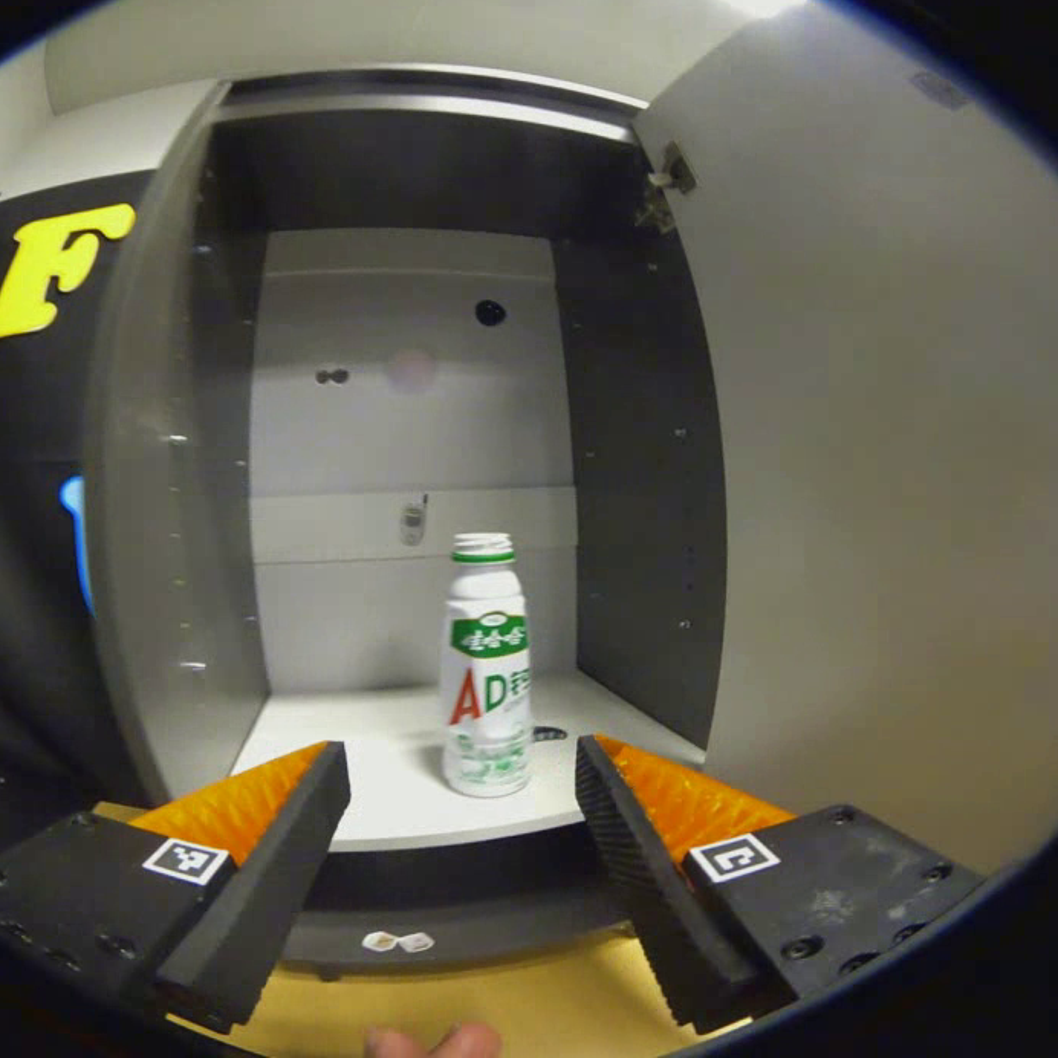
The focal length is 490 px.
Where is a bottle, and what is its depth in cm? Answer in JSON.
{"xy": [488, 668], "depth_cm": 27.8}
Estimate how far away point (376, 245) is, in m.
0.515
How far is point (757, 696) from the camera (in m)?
0.234
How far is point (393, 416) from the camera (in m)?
0.516
